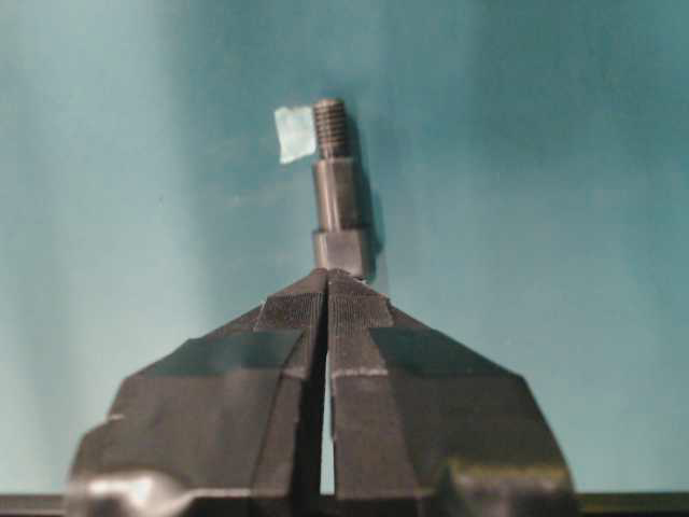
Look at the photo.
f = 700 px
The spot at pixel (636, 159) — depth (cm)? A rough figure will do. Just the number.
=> 22
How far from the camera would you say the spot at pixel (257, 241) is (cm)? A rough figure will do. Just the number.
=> 23
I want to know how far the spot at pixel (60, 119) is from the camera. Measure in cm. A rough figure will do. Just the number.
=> 22
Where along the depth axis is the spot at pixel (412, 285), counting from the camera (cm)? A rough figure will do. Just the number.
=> 24
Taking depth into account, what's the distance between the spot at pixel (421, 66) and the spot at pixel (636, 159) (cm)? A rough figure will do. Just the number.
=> 8
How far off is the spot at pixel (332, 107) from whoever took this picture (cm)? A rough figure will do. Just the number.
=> 21
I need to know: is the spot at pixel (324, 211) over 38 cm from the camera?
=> no
